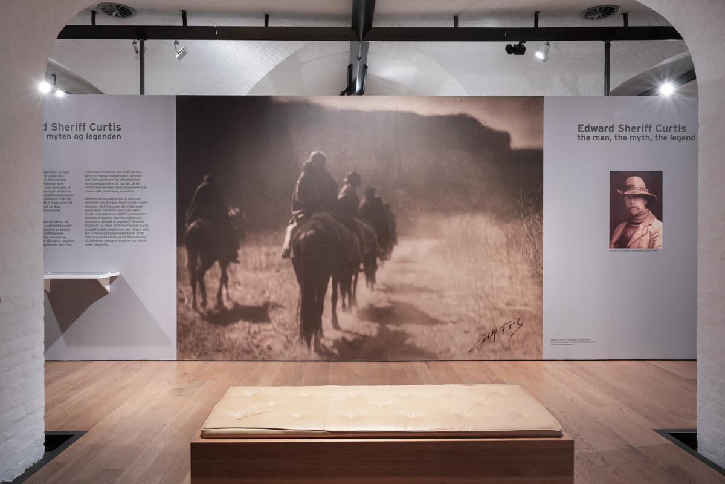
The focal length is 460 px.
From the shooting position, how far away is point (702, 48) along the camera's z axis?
3080 mm

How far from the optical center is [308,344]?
5203 mm

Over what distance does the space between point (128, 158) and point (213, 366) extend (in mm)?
2518

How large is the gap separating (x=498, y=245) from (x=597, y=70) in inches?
118

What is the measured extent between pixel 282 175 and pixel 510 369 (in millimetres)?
3283

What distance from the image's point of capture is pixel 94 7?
16.2 ft

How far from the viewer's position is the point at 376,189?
520 cm

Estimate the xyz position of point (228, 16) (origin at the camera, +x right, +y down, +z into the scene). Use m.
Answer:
(-1.51, -2.52, 5.15)

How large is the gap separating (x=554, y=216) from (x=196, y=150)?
4138 mm

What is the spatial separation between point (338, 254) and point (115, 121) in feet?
9.56

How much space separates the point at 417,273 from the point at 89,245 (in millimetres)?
3704

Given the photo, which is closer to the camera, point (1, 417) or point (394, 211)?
point (1, 417)

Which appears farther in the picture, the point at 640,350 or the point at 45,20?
the point at 640,350

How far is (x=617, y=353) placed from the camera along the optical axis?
5258mm

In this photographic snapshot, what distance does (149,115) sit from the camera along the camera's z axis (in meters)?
5.17

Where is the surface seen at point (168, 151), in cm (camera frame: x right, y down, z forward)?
(-219, -102, 518)

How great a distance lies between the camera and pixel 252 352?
17.1ft

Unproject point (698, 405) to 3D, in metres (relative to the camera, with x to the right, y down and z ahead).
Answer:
(2.32, 1.13, 3.17)

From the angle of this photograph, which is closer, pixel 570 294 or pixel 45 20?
pixel 45 20

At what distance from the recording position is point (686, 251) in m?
5.24

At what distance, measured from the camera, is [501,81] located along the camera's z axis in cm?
675
